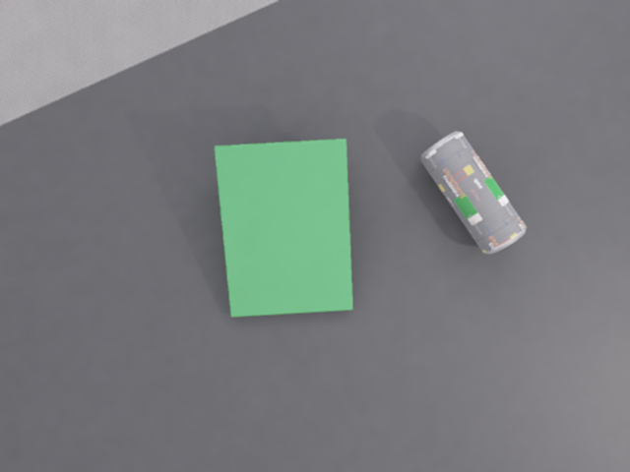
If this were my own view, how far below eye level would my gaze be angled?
around 86°
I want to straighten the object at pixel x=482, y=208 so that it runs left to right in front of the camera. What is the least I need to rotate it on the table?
around 57°
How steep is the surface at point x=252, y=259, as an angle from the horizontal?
around 18°
